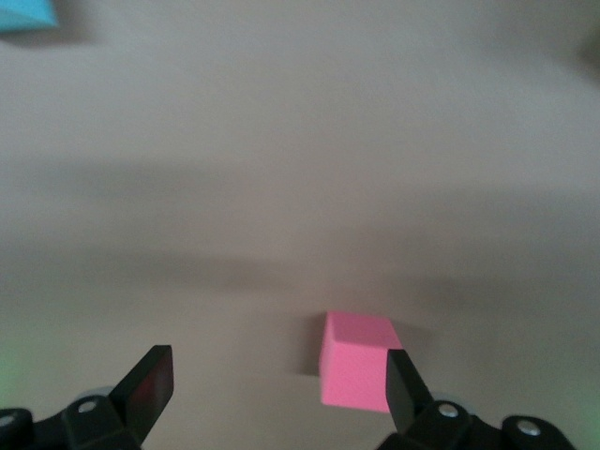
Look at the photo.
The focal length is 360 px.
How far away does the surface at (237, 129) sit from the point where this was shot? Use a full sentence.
The depth of the surface at (237, 129) is 0.299 m.
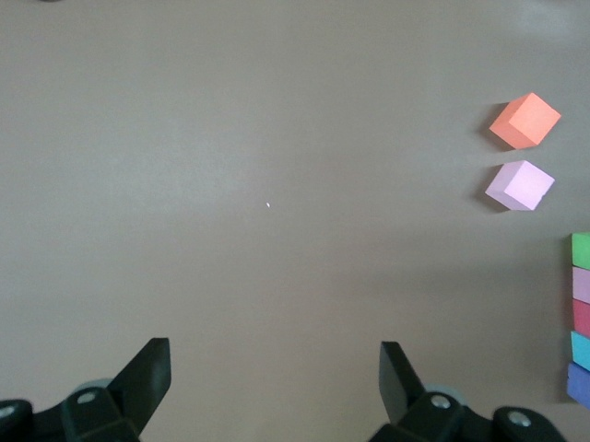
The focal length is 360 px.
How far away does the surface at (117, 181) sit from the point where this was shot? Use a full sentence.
The depth of the surface at (117, 181) is 0.646 m.
